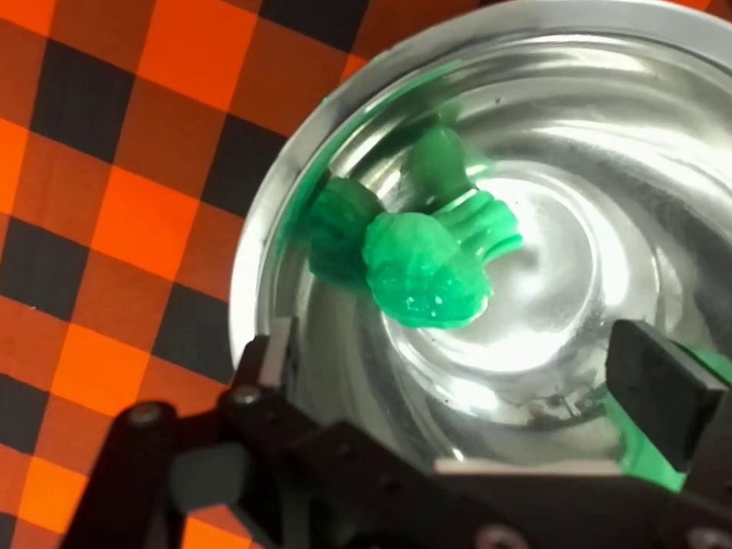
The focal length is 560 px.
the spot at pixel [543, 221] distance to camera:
23.5 centimeters
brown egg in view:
No
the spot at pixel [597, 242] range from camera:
23.3 centimeters
